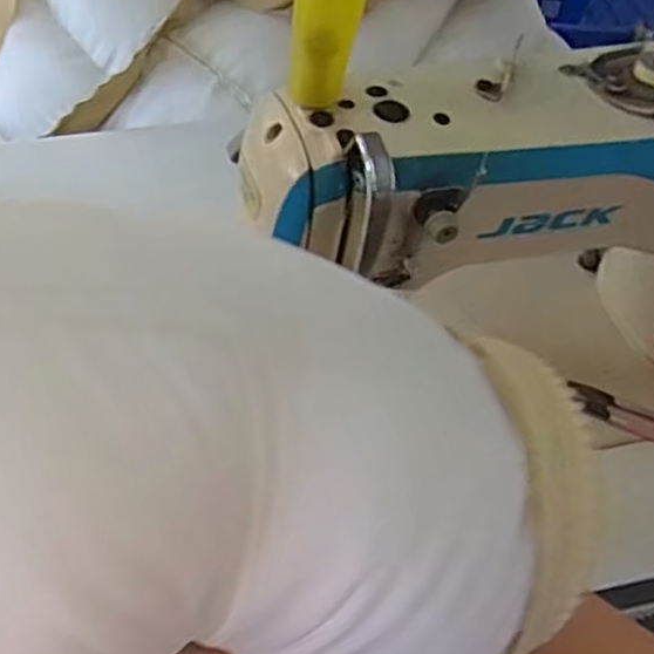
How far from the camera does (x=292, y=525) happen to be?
14.0 cm

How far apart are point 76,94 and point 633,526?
0.58 meters

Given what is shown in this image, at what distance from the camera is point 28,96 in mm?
706

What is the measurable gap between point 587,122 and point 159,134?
18.12 inches

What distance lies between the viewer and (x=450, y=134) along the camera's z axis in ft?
1.26

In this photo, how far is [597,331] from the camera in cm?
61.0

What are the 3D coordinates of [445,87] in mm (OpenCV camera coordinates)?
(59, -127, 417)

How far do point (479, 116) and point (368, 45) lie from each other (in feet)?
1.42

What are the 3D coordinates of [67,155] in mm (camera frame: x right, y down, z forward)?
(-262, -172, 739)

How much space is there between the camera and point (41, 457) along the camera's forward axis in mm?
109

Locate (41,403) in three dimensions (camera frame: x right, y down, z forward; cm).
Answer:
(-4.4, 1.1, 11.4)

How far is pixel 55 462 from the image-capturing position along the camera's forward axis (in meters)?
0.11

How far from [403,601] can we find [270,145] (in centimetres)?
27.5

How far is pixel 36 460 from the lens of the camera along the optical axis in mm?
109

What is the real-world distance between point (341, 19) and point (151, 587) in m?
0.30

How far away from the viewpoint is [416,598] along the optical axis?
0.15m

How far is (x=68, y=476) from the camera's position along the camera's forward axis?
11.0cm

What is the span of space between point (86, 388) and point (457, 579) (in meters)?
0.08
